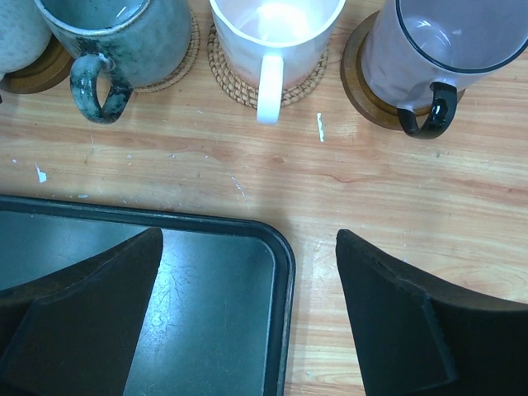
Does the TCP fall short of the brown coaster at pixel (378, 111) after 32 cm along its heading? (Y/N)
N.
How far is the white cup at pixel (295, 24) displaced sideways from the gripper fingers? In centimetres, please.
From here, 3.6 cm to the right.
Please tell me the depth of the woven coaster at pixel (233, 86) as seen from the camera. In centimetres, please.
Looks like 28.2 cm.
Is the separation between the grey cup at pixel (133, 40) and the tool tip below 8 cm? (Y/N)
N.
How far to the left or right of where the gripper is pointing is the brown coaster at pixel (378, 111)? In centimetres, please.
That's 10.6 cm to the right.
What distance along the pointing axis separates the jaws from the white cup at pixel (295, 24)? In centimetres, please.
Still 21.6 cm.
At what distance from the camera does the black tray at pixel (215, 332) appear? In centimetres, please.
About 27.7 cm from the camera.
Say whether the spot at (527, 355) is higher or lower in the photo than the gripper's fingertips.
The spot at (527, 355) is lower in the photo.
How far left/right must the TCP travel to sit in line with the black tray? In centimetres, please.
Roughly 3.3 cm to the left for the black tray.
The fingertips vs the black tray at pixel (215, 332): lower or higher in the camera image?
In the camera image, the fingertips appear higher than the black tray at pixel (215, 332).
